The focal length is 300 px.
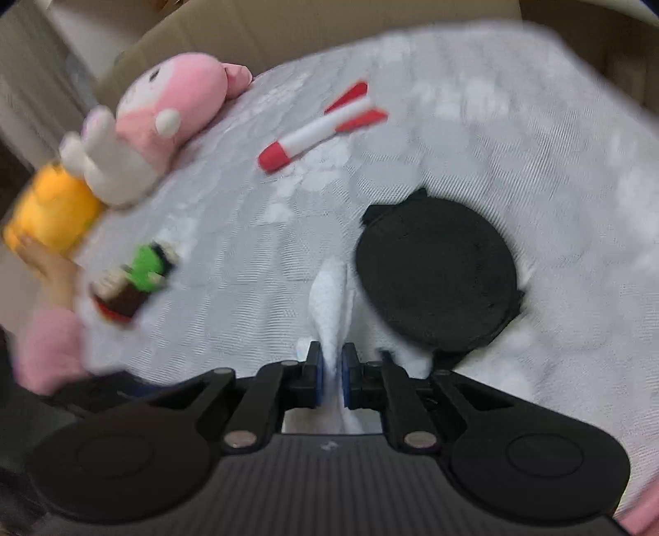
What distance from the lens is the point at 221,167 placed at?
0.457 meters

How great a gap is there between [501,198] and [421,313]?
142mm

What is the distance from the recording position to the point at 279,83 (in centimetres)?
59.6

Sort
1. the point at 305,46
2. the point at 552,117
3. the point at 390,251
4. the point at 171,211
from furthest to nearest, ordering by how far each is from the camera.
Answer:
the point at 305,46
the point at 171,211
the point at 552,117
the point at 390,251

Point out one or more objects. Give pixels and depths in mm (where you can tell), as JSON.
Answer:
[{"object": "pink-and-white plush toy", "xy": [161, 120], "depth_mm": 435}, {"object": "red-and-white plush rocket", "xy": [321, 126], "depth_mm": 355}, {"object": "yellow plush cushion", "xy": [52, 206]}]

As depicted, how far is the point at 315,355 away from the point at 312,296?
0.143 feet

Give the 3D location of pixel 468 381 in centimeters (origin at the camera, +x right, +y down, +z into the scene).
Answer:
(4.2, 3.1, 8.1)

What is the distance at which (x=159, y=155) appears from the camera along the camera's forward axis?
49.2cm

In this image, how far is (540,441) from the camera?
4.6 cm

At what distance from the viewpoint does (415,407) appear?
69mm

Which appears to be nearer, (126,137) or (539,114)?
(539,114)

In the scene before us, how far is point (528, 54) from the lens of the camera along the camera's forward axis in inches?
13.95

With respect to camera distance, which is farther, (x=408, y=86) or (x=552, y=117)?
(x=408, y=86)

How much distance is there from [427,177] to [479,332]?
0.574 ft

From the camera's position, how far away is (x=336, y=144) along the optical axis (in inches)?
14.18

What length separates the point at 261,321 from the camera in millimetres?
267

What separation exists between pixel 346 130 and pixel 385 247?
221 mm

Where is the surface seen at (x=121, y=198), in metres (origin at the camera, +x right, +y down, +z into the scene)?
(-0.421, -0.161, 0.504)
